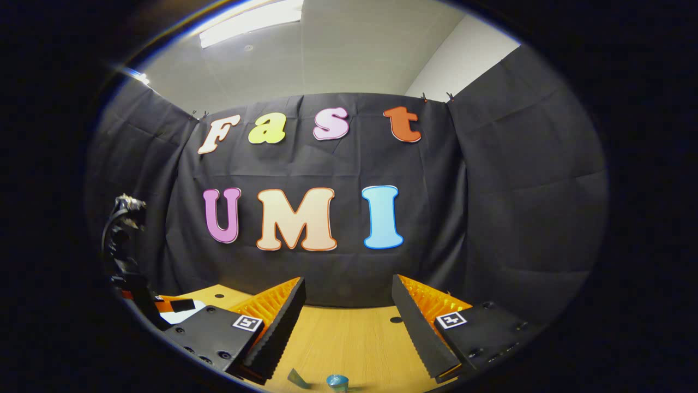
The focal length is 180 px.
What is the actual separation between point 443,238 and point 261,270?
0.895 m

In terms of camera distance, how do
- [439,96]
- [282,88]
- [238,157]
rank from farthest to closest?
[282,88]
[439,96]
[238,157]

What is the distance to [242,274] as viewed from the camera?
0.703 metres

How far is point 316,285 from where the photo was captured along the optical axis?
70.4 cm

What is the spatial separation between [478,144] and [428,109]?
416 millimetres

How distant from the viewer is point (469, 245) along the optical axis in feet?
2.330

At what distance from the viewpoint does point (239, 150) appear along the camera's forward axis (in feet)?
2.723

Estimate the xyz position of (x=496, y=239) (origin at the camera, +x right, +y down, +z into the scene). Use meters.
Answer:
(0.654, 0.194, 0.556)

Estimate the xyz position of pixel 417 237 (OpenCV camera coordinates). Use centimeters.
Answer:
(31.5, 18.8, 74.5)

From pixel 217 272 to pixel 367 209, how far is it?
91.8 cm

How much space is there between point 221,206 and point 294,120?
2.213 ft

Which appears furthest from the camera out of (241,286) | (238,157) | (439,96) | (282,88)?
(282,88)

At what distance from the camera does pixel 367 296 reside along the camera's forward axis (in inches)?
27.72

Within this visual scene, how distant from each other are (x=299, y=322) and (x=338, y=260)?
0.375m

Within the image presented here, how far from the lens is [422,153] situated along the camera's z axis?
0.826 meters

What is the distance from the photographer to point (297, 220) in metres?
0.763

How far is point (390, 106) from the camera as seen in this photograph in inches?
35.62

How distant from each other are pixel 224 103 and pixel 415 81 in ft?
10.202

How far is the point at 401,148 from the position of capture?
84.4 cm

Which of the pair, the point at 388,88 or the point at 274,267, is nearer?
the point at 274,267

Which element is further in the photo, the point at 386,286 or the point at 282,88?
the point at 282,88

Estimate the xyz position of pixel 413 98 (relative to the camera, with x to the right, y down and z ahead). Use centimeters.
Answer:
(42.3, -76.8, 91.7)
